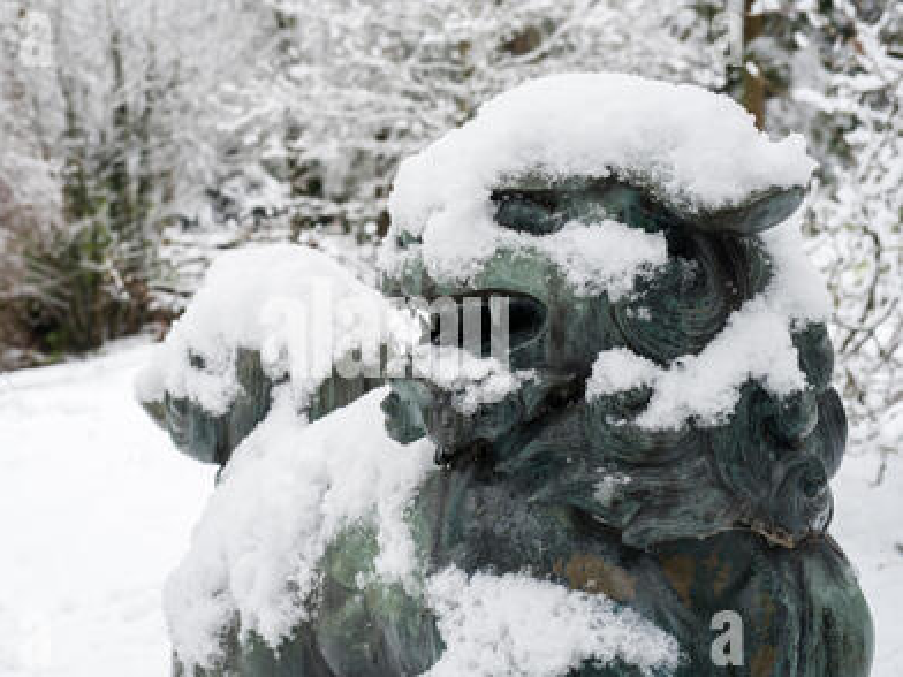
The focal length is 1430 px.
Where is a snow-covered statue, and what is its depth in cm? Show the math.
Location: (526, 422)
Opposite edges: (167, 588), (823, 305)
Apparent span = sqrt((823 - 167)**2 + (588 - 305)**2) = 714 px
Physical span ~ 85.0 cm
Distance = focal length * physical span / apparent span = 1430 * 85.0 / 714 = 170.2 cm
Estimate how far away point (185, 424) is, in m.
2.385
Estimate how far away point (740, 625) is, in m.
1.681
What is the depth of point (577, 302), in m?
1.654
